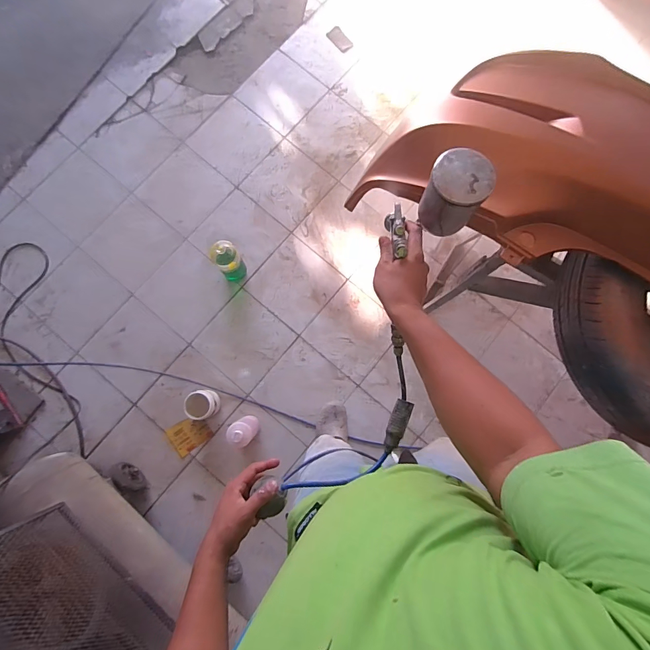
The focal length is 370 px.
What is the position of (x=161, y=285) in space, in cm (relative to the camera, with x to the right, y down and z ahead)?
(-67.2, -16.1, 153.0)

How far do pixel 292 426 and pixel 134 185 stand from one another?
122.3cm

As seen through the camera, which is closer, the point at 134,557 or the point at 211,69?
the point at 134,557

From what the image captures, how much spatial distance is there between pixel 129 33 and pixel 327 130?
111.3 cm

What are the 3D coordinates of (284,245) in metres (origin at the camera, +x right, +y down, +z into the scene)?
(-0.170, -0.336, 1.583)

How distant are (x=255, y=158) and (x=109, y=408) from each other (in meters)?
1.22

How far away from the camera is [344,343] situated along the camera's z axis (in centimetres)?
153.3

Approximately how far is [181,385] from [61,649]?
2.887 feet

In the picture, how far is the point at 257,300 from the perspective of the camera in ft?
5.04

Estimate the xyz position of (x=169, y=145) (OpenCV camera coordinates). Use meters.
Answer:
(-0.701, -0.809, 1.686)

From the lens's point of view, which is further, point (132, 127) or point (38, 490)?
point (132, 127)

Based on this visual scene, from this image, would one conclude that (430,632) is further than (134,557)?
No

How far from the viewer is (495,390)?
419 mm

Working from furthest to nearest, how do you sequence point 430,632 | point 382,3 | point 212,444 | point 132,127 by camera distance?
point 382,3, point 132,127, point 212,444, point 430,632

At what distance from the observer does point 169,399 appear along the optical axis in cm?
147.3

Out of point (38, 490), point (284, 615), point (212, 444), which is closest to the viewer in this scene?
point (284, 615)

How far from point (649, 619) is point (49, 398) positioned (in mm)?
1783

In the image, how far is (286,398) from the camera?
147.7 centimetres

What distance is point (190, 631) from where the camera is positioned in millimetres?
463

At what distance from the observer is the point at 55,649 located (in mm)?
681

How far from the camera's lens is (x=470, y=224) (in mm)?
712

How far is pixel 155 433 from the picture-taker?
1451mm

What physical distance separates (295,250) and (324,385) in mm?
577
